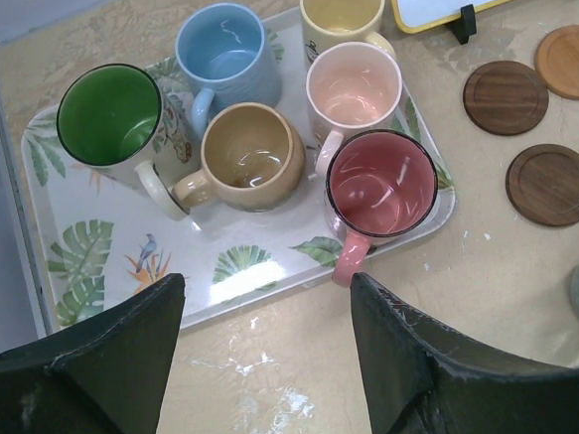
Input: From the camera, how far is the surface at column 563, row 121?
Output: Roughly 420mm from the viewpoint.
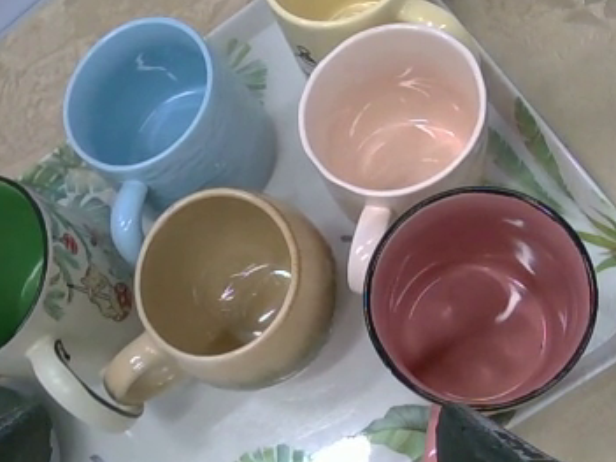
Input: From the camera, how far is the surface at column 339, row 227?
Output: Roughly 410mm from the viewpoint.
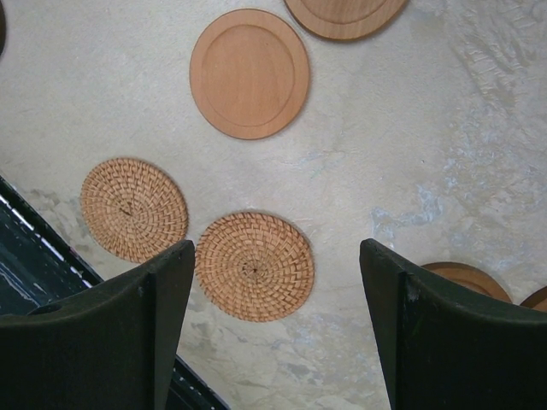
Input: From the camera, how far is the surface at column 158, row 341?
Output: Roughly 106mm from the viewpoint.
